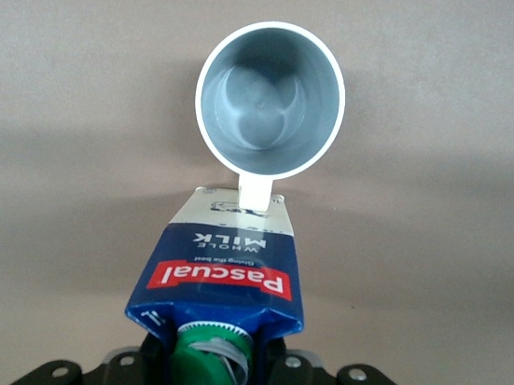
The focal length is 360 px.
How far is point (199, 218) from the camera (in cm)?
20.0
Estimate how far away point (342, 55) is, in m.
0.27
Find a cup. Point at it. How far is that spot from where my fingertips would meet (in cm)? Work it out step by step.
Where the fingertips would meet: pixel (218, 345), depth ≈ 16.4 cm
Cup: pixel (271, 92), depth ≈ 26.8 cm
Ahead = object depth − fingertip depth = 26.8 − 16.4 = 10.4 cm
Right of the fingertips ≈ 3.3 cm
Down from the fingertips ≈ -14.9 cm
Distance = √(ahead² + right² + down²) = √(10.4² + 3.3² + (-14.9)²) = 18.5 cm
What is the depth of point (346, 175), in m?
0.30
